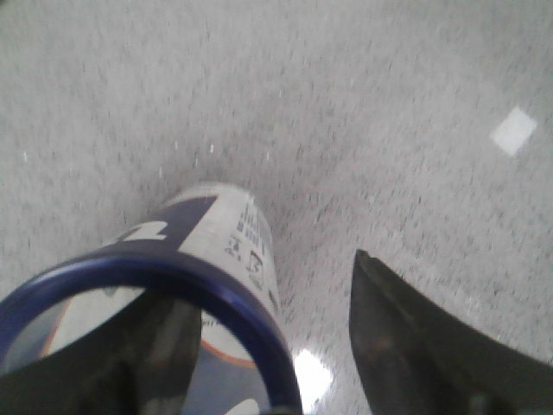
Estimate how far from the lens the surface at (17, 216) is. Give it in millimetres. The camera is 297 mm from the surface at (17, 216).
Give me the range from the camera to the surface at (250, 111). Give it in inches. Maybe 13.5 in.
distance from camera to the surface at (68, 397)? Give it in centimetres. Somewhere near 6.1 cm.
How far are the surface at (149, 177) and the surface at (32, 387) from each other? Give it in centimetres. That's roughly 26.4 cm.
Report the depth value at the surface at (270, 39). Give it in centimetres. Approximately 36.4 cm.
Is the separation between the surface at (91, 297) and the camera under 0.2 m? Yep
